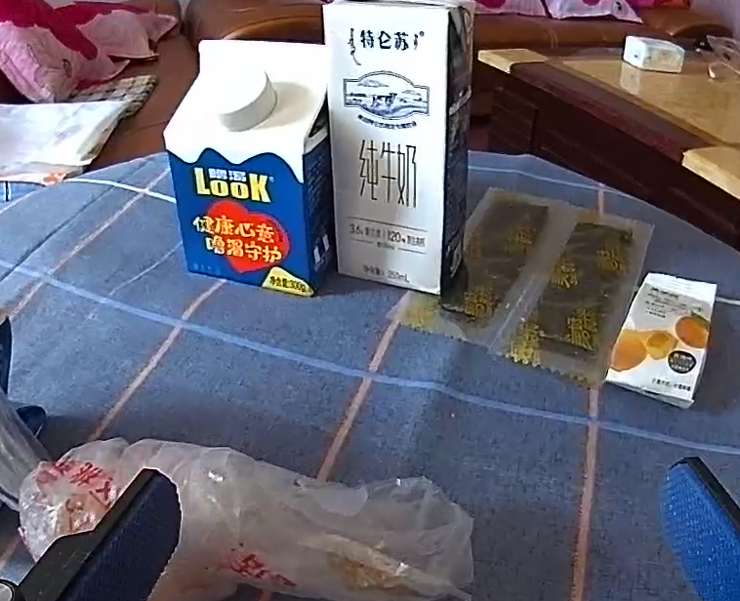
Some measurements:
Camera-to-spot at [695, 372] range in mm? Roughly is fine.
205 millimetres
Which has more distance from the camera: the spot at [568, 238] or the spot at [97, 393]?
the spot at [568, 238]
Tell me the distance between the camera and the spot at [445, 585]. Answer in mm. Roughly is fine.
143 millimetres
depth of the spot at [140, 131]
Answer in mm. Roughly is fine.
1032 millimetres
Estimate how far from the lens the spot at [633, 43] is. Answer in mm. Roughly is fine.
1289 millimetres
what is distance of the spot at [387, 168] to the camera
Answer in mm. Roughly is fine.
252 millimetres
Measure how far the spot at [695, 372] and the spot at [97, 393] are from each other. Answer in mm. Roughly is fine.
237 millimetres
